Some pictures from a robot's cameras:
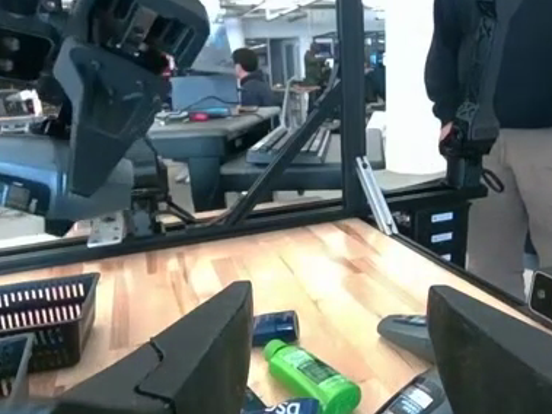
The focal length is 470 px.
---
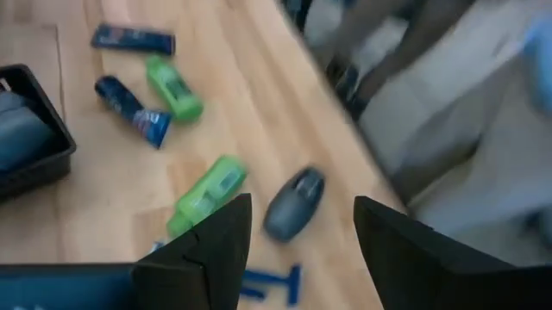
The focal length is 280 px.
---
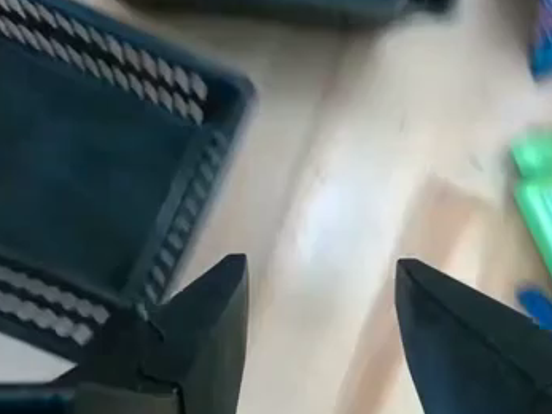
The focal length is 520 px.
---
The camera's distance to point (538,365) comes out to 6 centimeters.
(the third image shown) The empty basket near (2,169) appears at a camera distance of 22 centimeters.
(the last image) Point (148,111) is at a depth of 23 centimeters.
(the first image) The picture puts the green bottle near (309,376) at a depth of 37 centimeters.
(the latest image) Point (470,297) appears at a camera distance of 9 centimeters.
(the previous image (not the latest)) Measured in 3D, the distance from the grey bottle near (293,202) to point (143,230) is 14 centimeters.
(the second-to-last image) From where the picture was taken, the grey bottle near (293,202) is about 27 centimeters away.
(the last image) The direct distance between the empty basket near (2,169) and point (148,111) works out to 7 centimeters.
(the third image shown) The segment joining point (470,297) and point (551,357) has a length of 2 centimeters.
